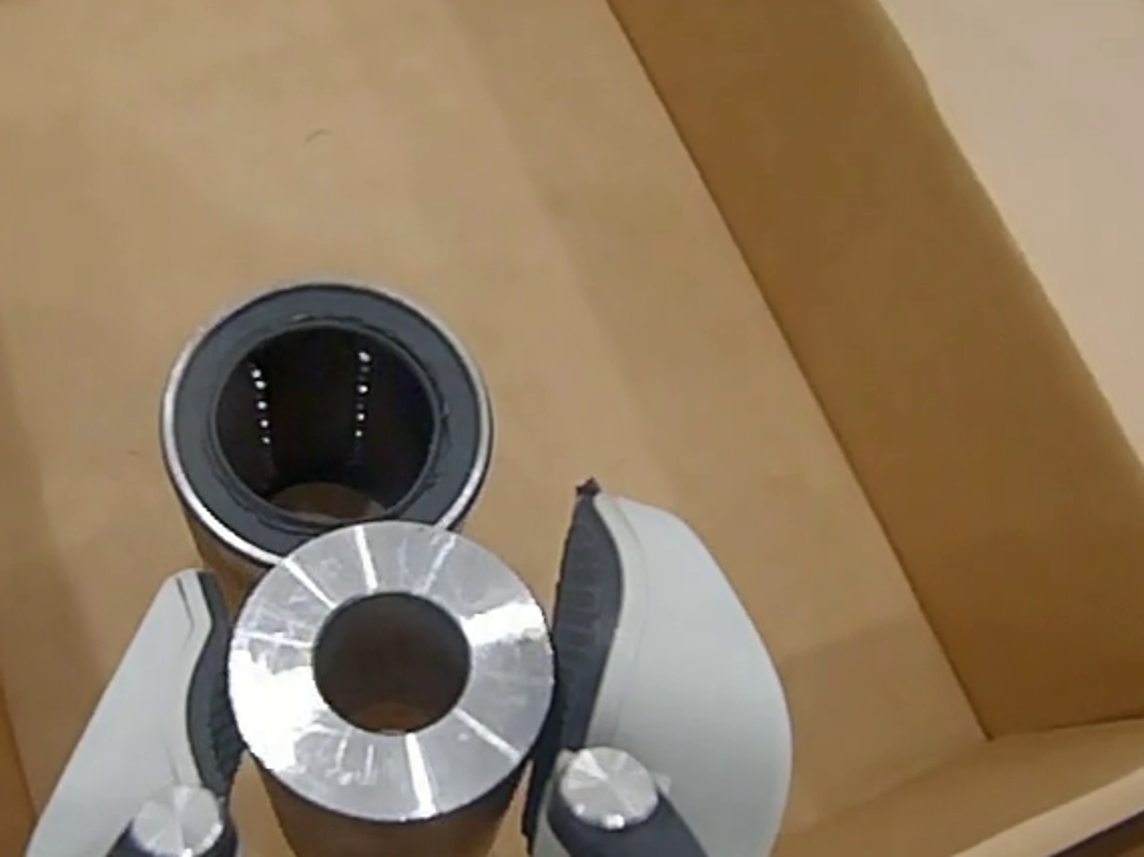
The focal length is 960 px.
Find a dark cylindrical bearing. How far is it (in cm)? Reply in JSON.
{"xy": [322, 406], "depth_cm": 17.0}
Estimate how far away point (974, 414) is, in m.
0.191
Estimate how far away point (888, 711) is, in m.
0.213
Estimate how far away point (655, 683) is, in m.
0.101
